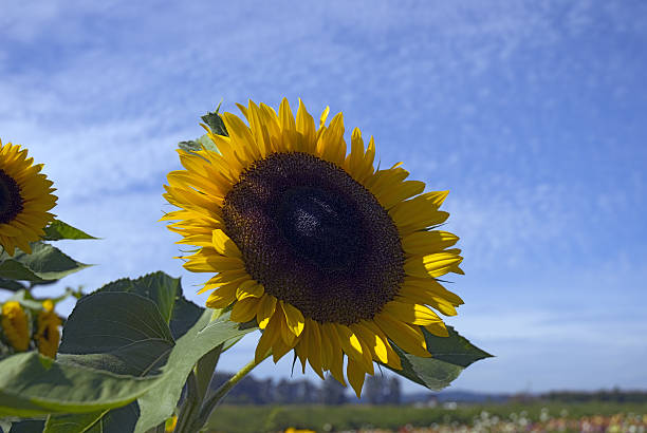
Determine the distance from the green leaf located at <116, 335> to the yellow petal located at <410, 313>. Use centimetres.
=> 16.5 centimeters
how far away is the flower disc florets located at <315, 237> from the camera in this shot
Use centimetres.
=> 55.6 centimeters
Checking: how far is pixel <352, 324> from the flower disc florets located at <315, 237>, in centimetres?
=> 5.9 centimeters
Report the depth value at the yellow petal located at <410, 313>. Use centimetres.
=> 54.0 centimeters
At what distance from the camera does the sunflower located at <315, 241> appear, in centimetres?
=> 55.5 centimeters
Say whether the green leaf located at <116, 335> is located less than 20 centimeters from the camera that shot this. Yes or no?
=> no
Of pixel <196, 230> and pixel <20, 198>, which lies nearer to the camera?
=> pixel <196, 230>
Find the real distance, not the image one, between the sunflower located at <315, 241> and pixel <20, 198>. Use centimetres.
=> 28.7 centimeters
